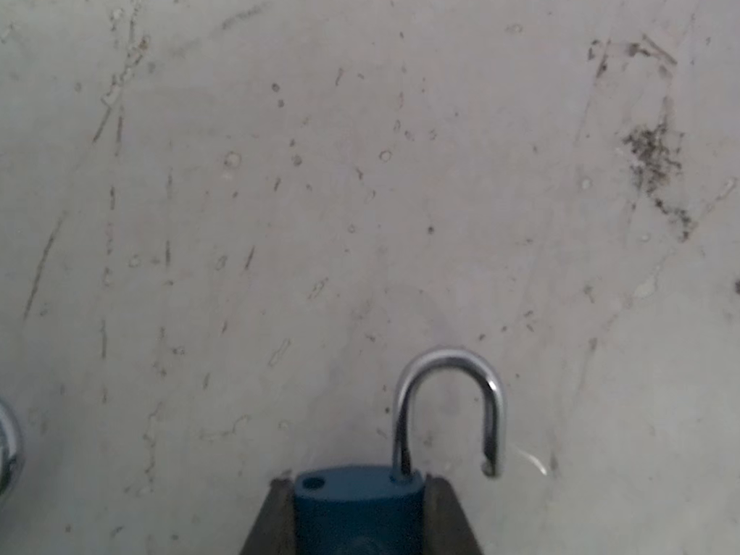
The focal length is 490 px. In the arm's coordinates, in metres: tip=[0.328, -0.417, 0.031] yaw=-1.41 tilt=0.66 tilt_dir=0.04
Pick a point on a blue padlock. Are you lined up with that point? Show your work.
Blue padlock: at (359, 548)
Spot straight below the gripper: (359, 515)
Offset right in the picture ~ 0.000 m
Offset up in the picture ~ -0.003 m
Picture right, in the arm's axes = (cos(yaw), sin(yaw)) = (cos(-1.41), sin(-1.41)) = (0.160, -0.987)
Picture up, in the arm's axes = (-sin(yaw), cos(yaw)) = (0.987, 0.160)
Move = offset right * picture right + offset up * picture up = 0.000 * (0.160, -0.987) + (-0.003) * (0.987, 0.160) = (-0.003, 0.000) m
Target = tip + move = (0.328, -0.417) + (-0.003, 0.000) = (0.325, -0.417) m
Length of the move = sqrt((-0.003)**2 + 0.000**2) = 0.003 m
Lined up (within 0.02 m)? 0.003 < 0.02, so yes
